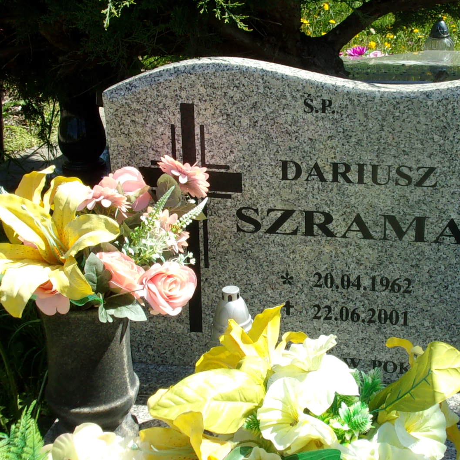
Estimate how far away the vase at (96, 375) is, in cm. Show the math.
Edge pixels: (71, 310), (71, 432)
Physical span ≈ 18.1 cm
Span in the image = 432 − 310 = 122 px
Focal length ≈ 910 px
Distance = focal length × physical span / span in the image = 910 × 18.1 / 122 = 135.0 cm
